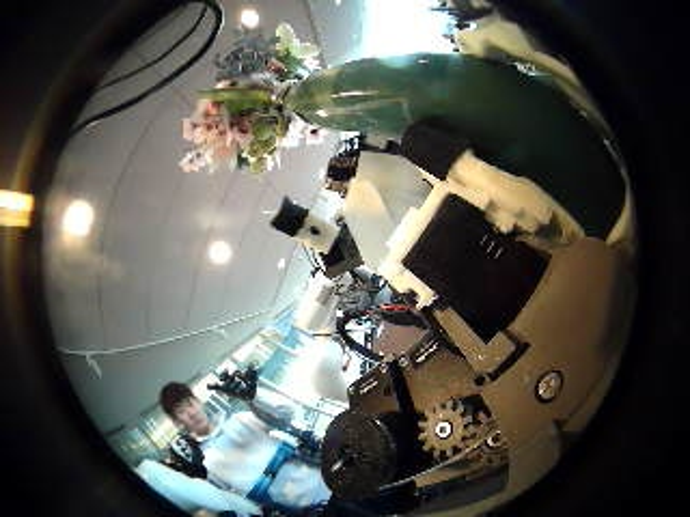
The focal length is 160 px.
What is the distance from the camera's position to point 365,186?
0.135 meters

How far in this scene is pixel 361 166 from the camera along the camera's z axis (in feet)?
0.439
